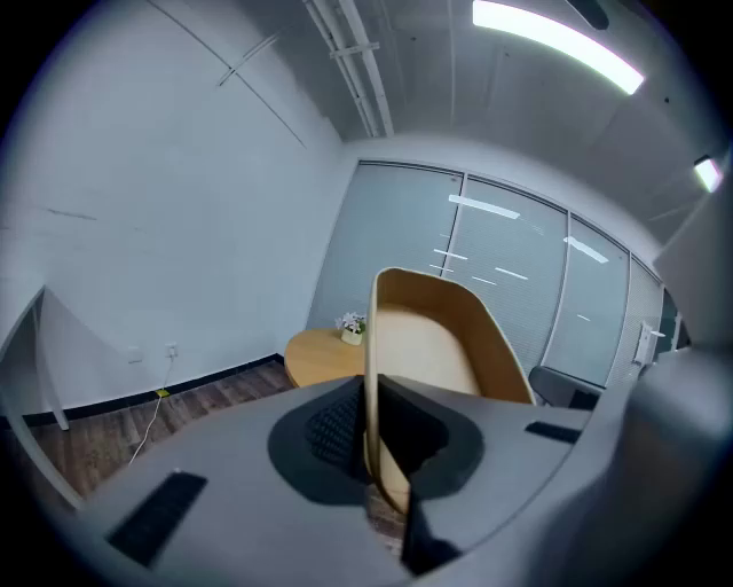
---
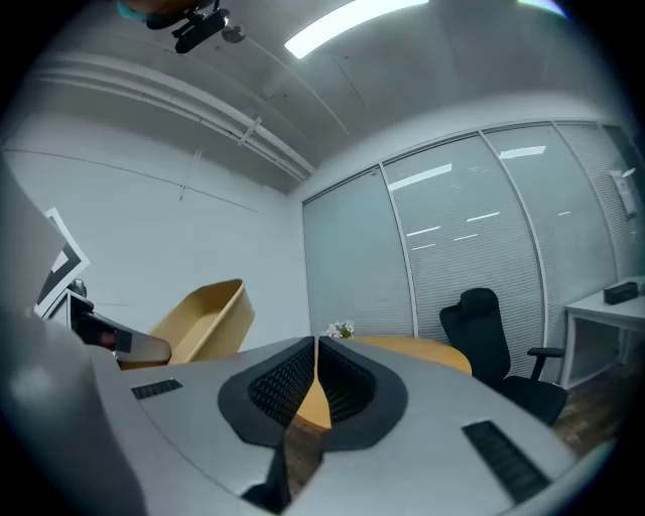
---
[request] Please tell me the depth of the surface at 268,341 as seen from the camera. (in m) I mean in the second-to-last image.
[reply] 1.36 metres
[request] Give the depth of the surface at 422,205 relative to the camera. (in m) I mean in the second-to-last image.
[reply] 1.35 metres
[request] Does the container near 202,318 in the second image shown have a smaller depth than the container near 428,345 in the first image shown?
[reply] no
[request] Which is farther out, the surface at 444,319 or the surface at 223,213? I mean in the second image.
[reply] the surface at 223,213
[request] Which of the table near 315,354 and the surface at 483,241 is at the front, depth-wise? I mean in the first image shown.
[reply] the table near 315,354
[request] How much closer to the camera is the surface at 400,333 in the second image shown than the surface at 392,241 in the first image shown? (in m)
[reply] 0.31 metres
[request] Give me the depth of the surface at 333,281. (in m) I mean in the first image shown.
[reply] 1.54 metres
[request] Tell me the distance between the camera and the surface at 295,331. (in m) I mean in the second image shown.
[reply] 1.51 metres
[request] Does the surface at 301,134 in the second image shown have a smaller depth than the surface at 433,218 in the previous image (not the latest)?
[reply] no
